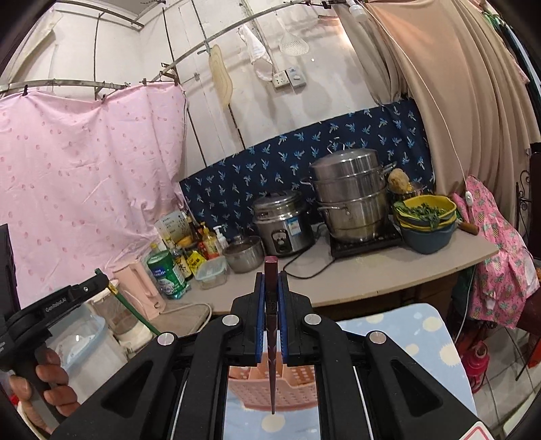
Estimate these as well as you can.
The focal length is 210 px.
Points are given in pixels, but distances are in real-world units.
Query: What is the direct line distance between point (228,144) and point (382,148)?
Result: Close to 87.7 centimeters.
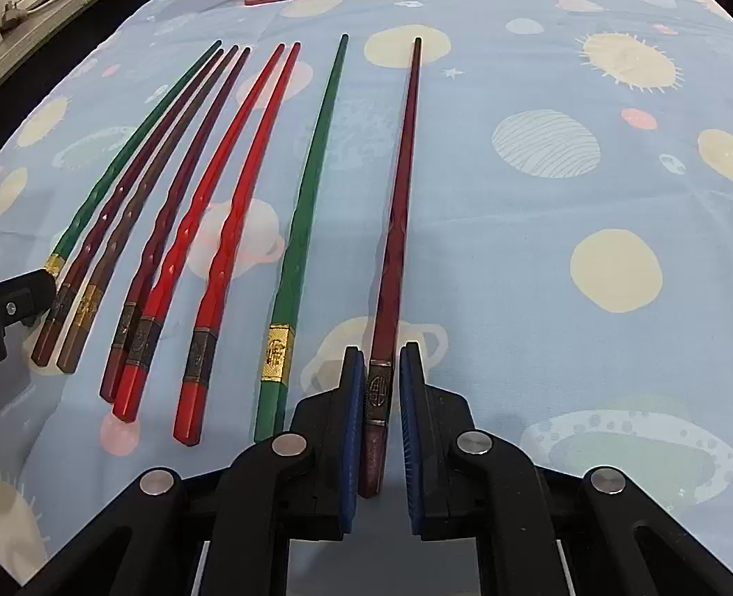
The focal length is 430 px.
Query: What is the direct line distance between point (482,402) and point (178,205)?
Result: Close to 15.4 centimeters.
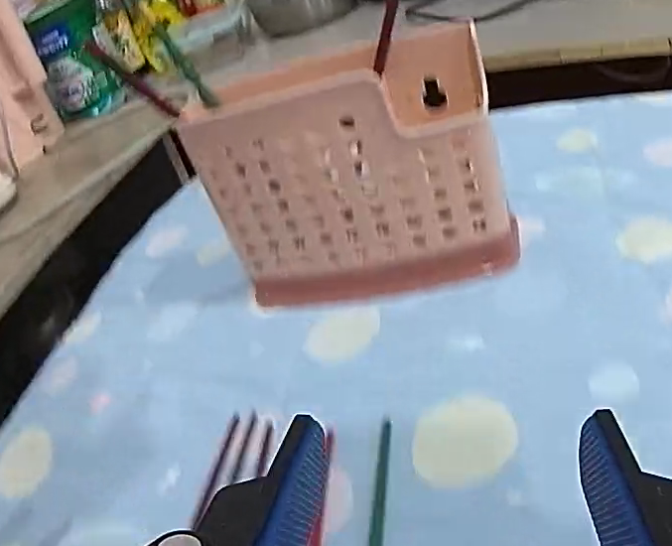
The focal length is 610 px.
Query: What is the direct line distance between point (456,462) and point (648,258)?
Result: Close to 17.2 centimeters.
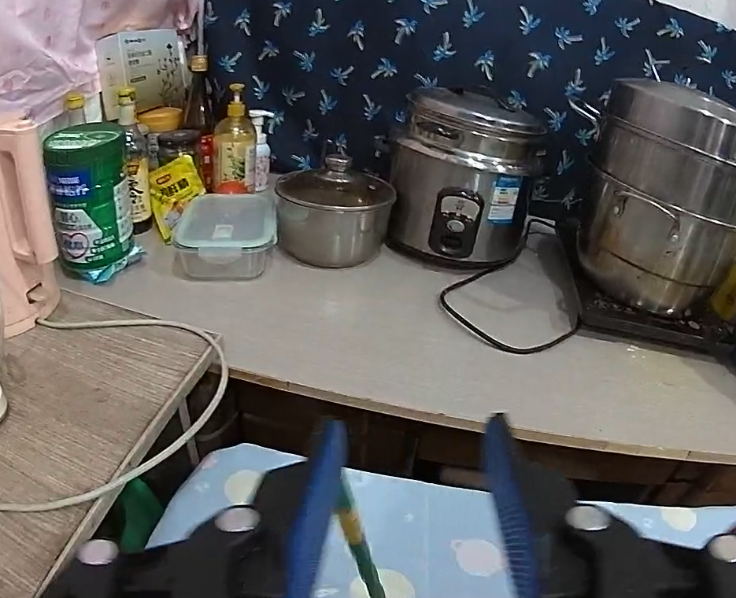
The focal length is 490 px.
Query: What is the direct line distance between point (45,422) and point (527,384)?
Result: Close to 52.8 centimeters.
